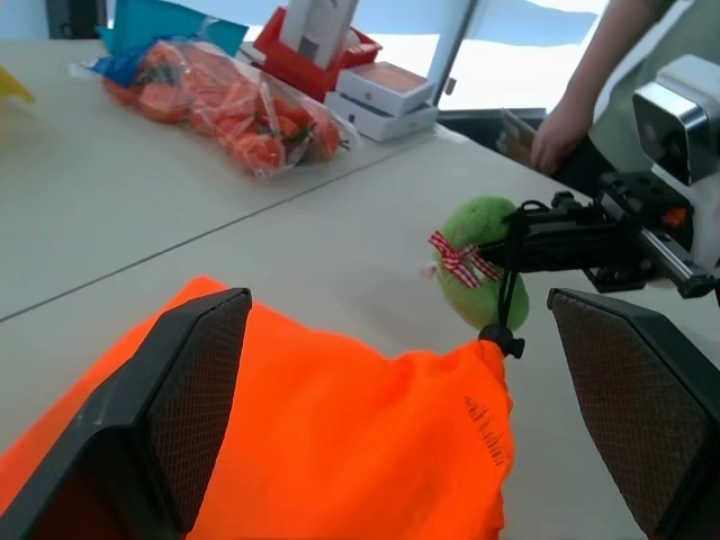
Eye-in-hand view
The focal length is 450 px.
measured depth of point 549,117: 81.1 cm
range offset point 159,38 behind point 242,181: 7.0 cm
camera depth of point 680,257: 20.0 cm
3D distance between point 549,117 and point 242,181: 64.3 cm
